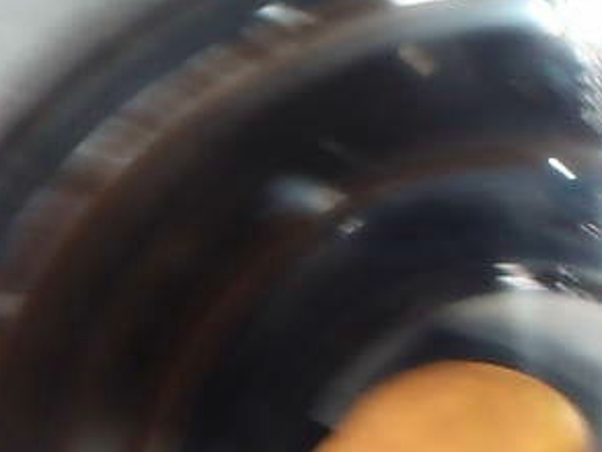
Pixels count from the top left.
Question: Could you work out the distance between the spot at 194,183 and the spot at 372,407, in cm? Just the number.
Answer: 7

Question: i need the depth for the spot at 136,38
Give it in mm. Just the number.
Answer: 203

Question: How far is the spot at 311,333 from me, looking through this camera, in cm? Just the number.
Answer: 25

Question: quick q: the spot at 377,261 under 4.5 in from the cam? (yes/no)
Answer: No

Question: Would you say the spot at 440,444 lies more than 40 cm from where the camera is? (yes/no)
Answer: No

